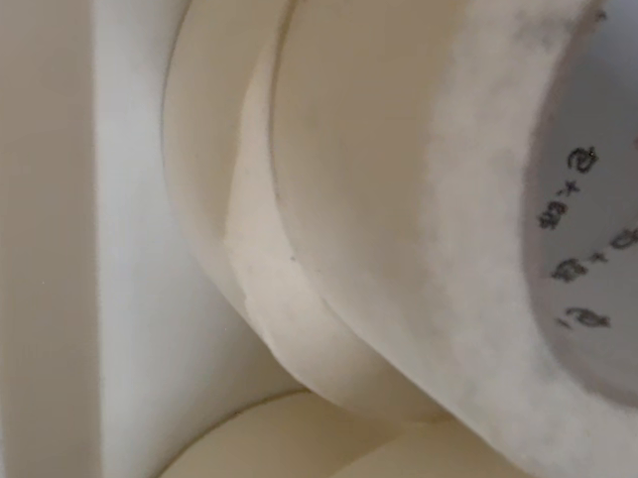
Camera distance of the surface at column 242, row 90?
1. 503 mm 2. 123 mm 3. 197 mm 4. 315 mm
2. 123 mm
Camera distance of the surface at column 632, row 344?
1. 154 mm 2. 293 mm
1. 154 mm
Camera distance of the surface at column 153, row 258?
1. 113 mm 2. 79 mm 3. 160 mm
3. 160 mm
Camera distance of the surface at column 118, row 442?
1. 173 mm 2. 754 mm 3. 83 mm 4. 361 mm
1. 173 mm
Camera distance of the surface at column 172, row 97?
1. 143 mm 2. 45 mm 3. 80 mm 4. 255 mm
1. 143 mm
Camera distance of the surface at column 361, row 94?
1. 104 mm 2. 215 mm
1. 104 mm
